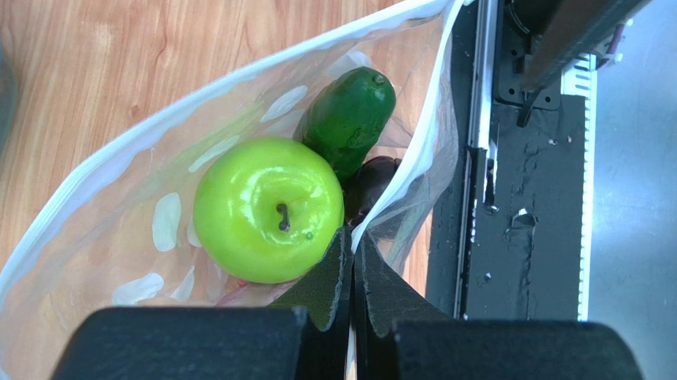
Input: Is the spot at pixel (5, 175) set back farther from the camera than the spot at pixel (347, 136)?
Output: yes
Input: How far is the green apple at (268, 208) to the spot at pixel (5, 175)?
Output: 248 mm
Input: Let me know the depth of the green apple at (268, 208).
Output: 175 mm
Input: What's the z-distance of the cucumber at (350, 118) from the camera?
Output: 170 mm
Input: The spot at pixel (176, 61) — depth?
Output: 324 mm
